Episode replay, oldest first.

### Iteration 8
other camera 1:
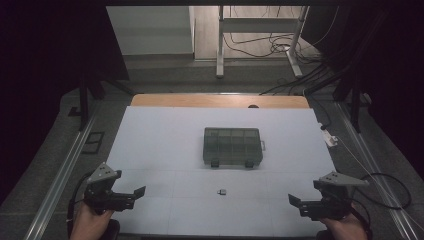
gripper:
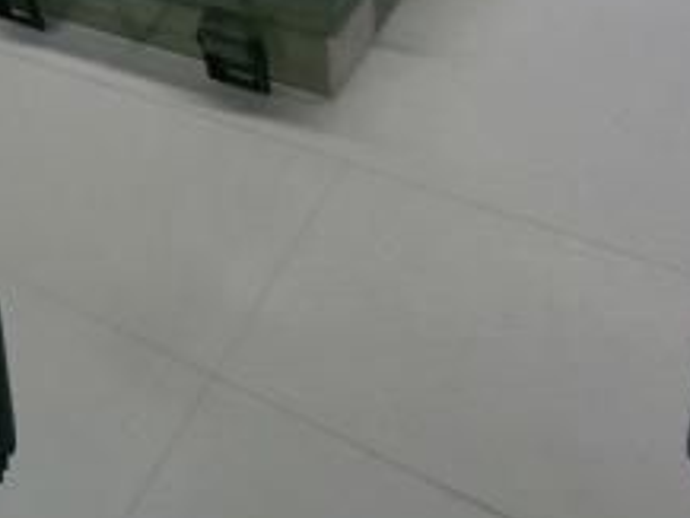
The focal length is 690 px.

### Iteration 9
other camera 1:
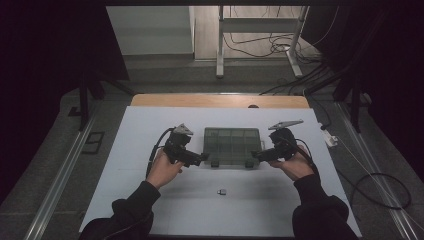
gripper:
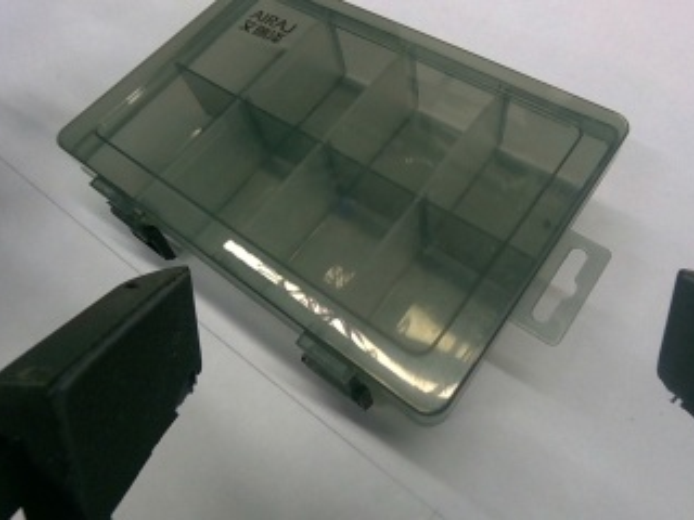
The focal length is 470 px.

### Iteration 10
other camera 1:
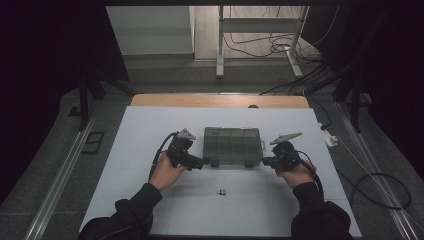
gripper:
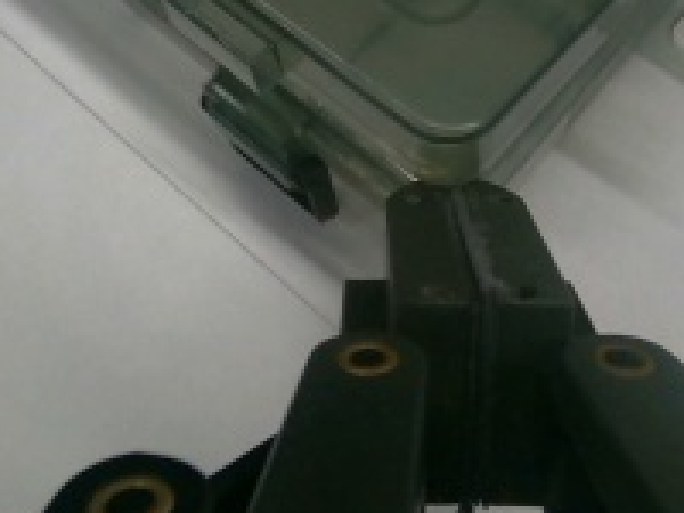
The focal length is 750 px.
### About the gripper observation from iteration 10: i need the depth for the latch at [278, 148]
Approximately 12.7cm.

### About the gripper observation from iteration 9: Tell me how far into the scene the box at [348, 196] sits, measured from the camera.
Approximately 22.5cm.

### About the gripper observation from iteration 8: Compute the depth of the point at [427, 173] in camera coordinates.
Approximately 25.1cm.

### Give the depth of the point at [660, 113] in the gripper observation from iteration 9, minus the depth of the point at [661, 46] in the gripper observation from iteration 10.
10.1cm.

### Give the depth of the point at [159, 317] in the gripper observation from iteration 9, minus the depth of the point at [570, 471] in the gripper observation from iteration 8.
-11.5cm.

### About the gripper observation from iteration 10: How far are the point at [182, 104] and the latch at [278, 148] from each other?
Approximately 5.2cm.

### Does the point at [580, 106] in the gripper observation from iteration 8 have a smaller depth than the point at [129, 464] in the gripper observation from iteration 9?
No.

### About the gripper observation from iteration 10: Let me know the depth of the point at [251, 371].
Approximately 15.1cm.

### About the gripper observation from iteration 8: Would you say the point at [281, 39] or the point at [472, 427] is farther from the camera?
The point at [281, 39].

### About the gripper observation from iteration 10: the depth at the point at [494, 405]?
Approximately 7.8cm.

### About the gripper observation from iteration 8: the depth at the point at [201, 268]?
Approximately 23.7cm.

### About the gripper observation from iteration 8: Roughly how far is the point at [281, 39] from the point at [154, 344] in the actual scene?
Approximately 11.8cm.

